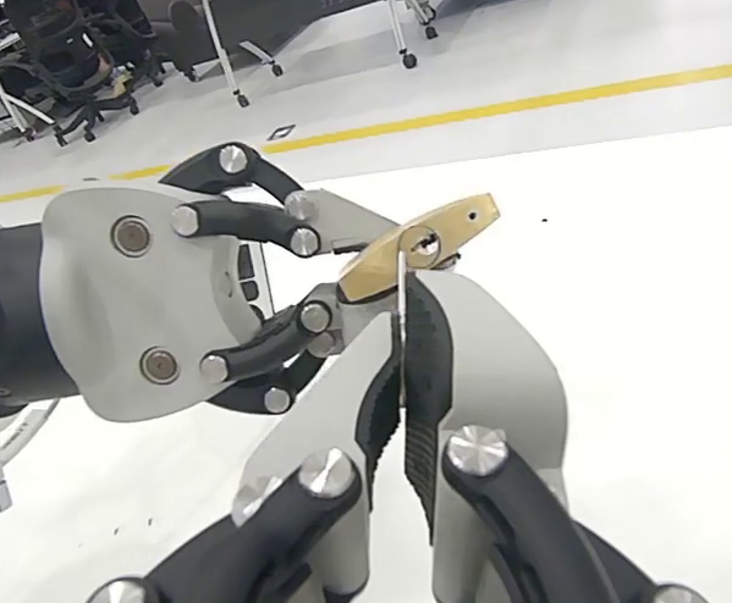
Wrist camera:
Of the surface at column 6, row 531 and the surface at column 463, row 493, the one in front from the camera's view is the surface at column 463, row 493.
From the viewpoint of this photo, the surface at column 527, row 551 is 7.3 cm away.
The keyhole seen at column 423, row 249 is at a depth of 17.4 cm.
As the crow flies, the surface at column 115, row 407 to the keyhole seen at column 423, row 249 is 10.3 cm.
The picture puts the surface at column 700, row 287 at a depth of 31.0 cm.
